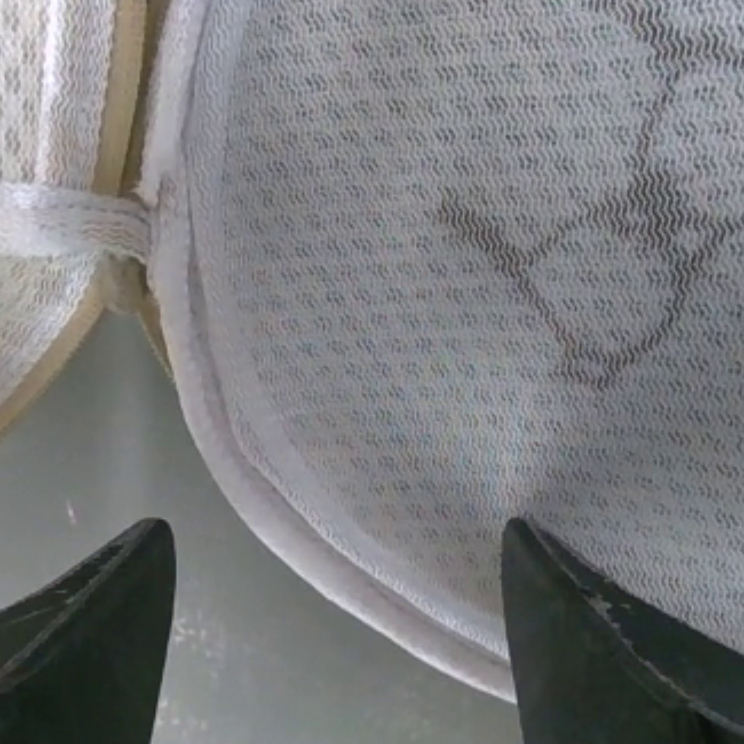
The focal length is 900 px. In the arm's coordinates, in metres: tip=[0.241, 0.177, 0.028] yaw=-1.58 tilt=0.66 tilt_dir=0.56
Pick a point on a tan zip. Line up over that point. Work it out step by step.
Tan zip: at (127, 49)
Spot straight below the gripper: (338, 536)
Offset right in the image ≈ -0.027 m
Offset up in the image ≈ 0.075 m
Image right, in the arm's axes = (cos(yaw), sin(yaw)) = (cos(-1.58), sin(-1.58)) = (-0.009, -1.000)
Image up, in the arm's axes = (-sin(yaw), cos(yaw)) = (1.000, -0.009)
Move = offset right × image right + offset up × image up = -0.027 × (-0.009, -1.000) + 0.075 × (1.000, -0.009) = (0.075, 0.026) m
Target = tip + move = (0.241, 0.177) + (0.075, 0.026) = (0.316, 0.203) m
Distance to move = √(0.075² + 0.026²) = 0.079 m
Lined up before moving (within 0.02 m)? 0.079 ≥ 0.02, so no
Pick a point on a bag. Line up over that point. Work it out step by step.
Bag: at (626, 204)
Spot straight below the gripper: (338, 536)
Offset right in the image ≈ 0.040 m
Offset up in the image ≈ 0.054 m
Image right, in the arm's axes = (cos(yaw), sin(yaw)) = (cos(-1.58), sin(-1.58)) = (-0.009, -1.000)
Image up, in the arm's axes = (-sin(yaw), cos(yaw)) = (1.000, -0.009)
Move = offset right × image right + offset up × image up = 0.040 × (-0.009, -1.000) + 0.054 × (1.000, -0.009) = (0.054, -0.040) m
Target = tip + move = (0.241, 0.177) + (0.054, -0.040) = (0.295, 0.137) m
Distance to move = √(0.054² + (-0.040)²) = 0.067 m
Lined up before moving (within 0.02 m)? 0.067 ≥ 0.02, so no
